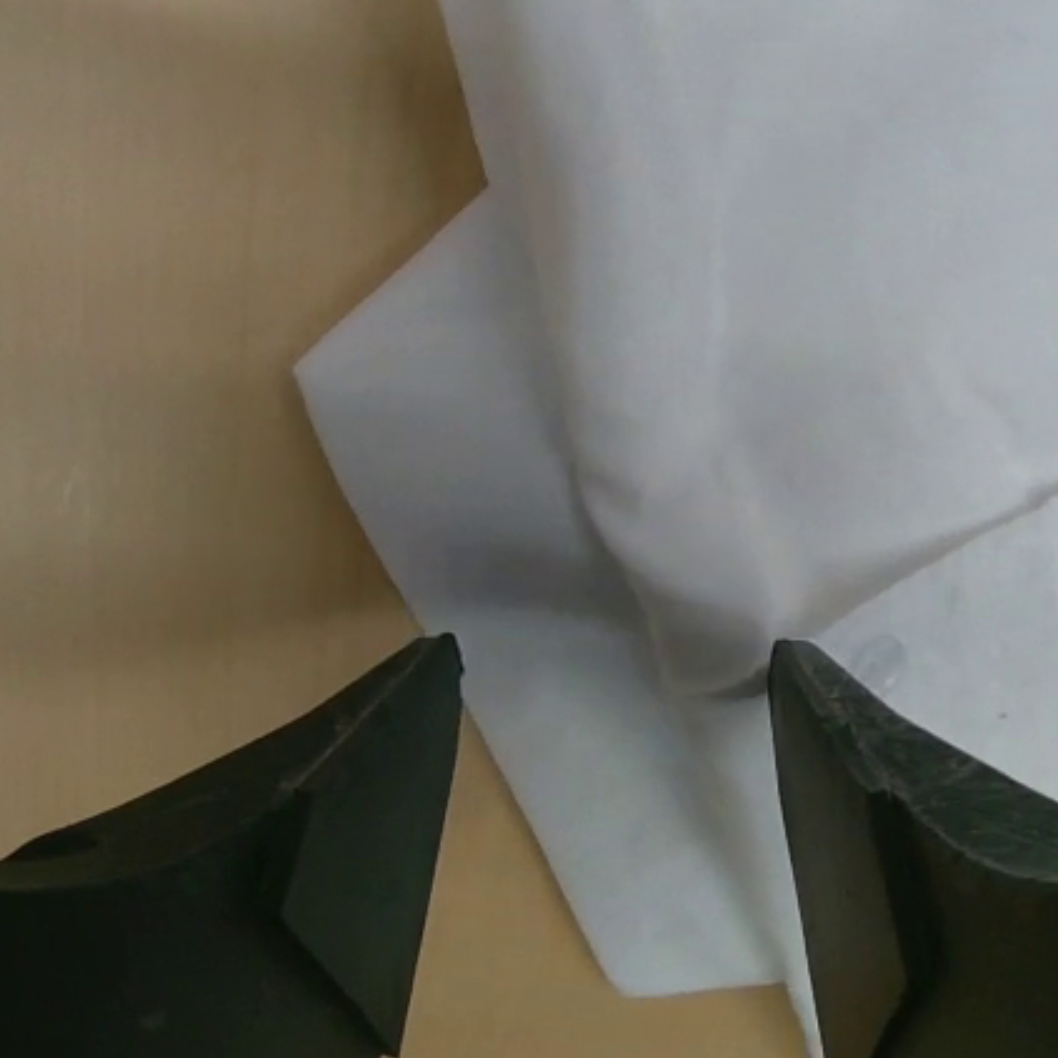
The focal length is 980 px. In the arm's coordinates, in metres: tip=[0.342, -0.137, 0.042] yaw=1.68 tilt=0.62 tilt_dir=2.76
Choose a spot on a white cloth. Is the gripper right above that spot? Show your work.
White cloth: at (921, 313)
Spot straight below the gripper: (574, 598)
Error right in the picture ≈ 0.055 m
Error up in the picture ≈ 0.048 m
Picture right, in the arm's axes = (cos(yaw), sin(yaw)) = (cos(1.68), sin(1.68)) = (-0.109, 0.994)
Picture up, in the arm's axes = (-sin(yaw), cos(yaw)) = (-0.994, -0.109)
Move = error right * picture right + error up * picture up = 0.055 * (-0.109, 0.994) + 0.048 * (-0.994, -0.109) = (-0.054, 0.049) m
New position = tip + move = (0.342, -0.137) + (-0.054, 0.049) = (0.288, -0.088) m
Length of the move = sqrt((-0.054)^2 + 0.049^2) = 0.073 m
Lined up (within 0.02 m)? 0.073 >= 0.02, so no
